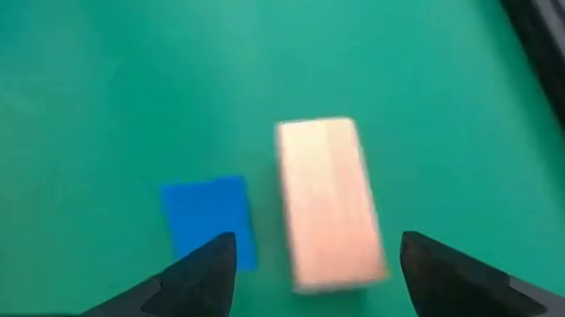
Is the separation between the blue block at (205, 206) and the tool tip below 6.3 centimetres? Yes
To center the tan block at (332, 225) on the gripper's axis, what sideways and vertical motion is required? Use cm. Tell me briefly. I'd say 0.5 centimetres to the right and 0.5 centimetres up.
